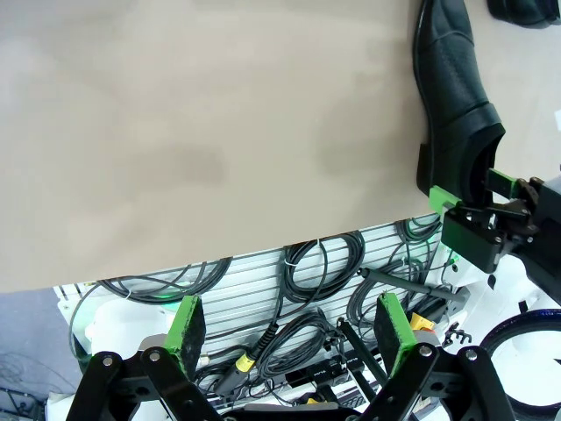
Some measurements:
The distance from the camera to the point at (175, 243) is 11.8 inches.
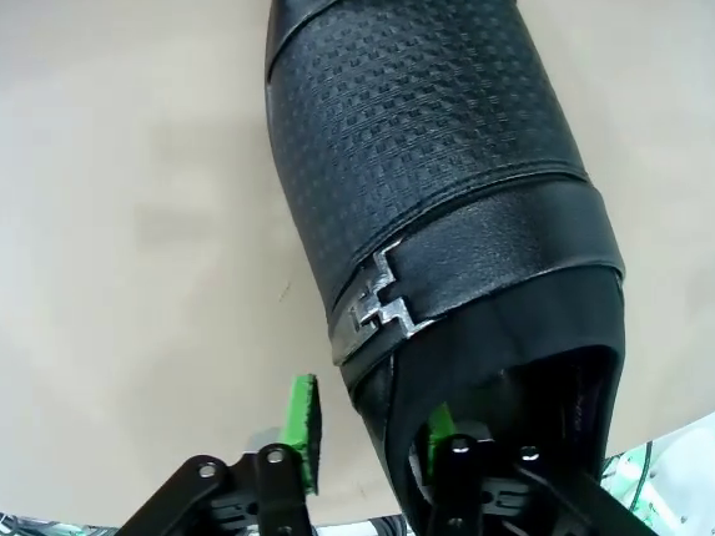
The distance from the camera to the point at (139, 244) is 6.5 inches.
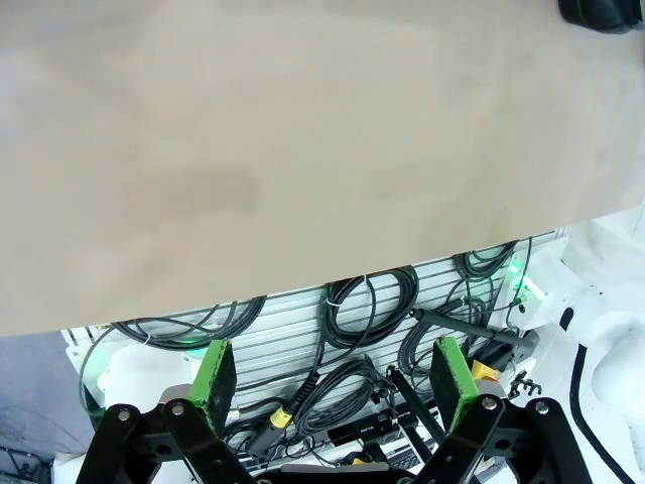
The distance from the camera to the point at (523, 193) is 16.0 inches.
